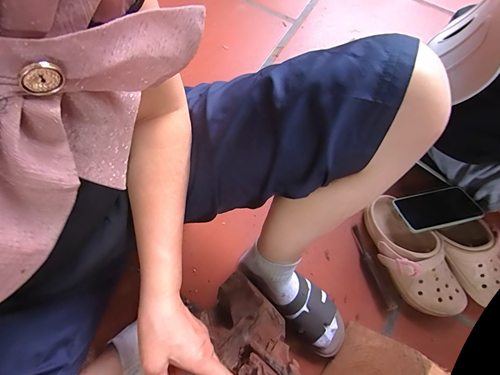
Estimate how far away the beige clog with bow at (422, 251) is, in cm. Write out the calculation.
Edge pixels: (380, 196), (452, 316)
True span ~ 27.2 cm
Span in pixels = sqrt((452 - 380)**2 + (316 - 196)**2) = 140 px
Focal length ~ 280 px
Depth = focal length * true span / span in pixels = 280 * 27.2 / 140 = 54.4 cm
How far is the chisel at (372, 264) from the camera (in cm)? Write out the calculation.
Edge pixels: (351, 227), (394, 310)
True span ~ 18.8 cm
Span in pixels = sqrt((394 - 351)**2 + (310 - 227)**2) = 93 px
Depth = focal length * true span / span in pixels = 280 * 18.8 / 93 = 56.6 cm
